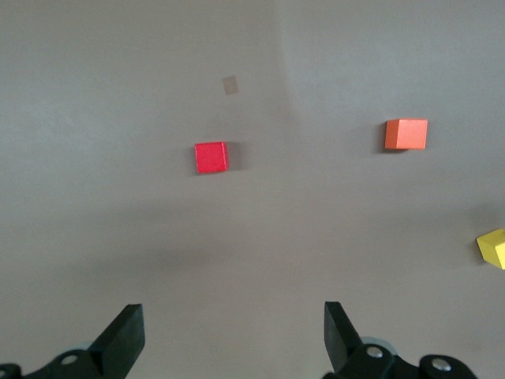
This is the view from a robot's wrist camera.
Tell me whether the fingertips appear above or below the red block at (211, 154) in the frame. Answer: Below.
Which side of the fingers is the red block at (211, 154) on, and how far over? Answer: Left: 0.064 m.
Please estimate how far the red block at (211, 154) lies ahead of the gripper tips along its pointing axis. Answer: 0.356 m.
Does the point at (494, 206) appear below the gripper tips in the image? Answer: No.
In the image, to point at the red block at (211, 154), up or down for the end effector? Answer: Up.
